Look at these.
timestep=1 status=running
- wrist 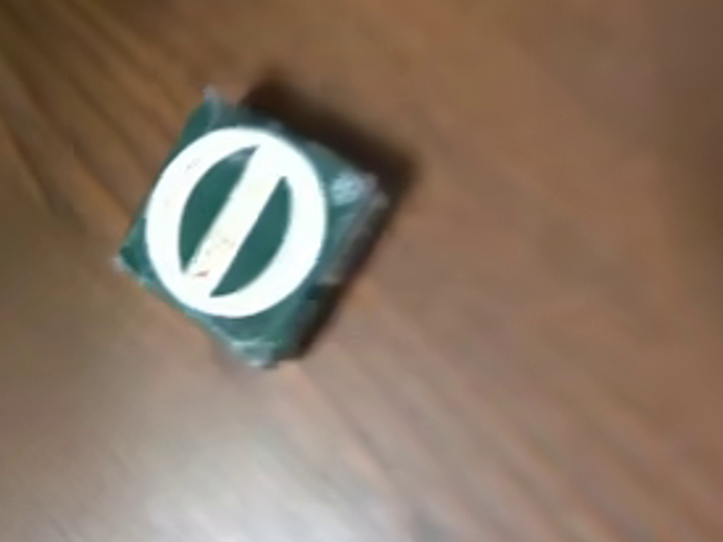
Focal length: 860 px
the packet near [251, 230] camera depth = 10.0 inches
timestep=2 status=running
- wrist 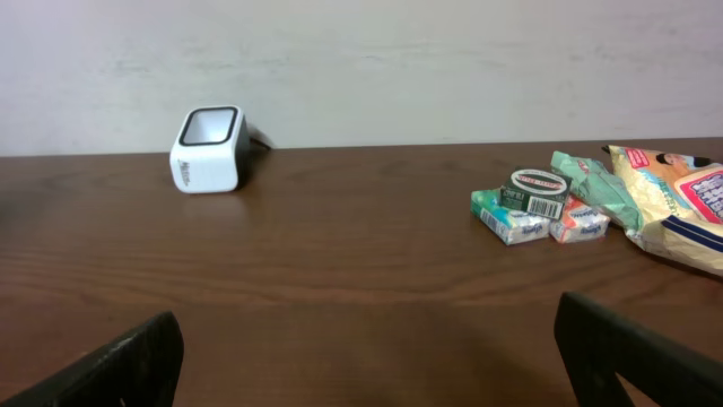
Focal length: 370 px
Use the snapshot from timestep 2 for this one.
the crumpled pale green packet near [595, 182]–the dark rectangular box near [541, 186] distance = 2.4 inches
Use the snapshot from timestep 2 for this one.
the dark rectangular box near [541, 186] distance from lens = 14.9 inches
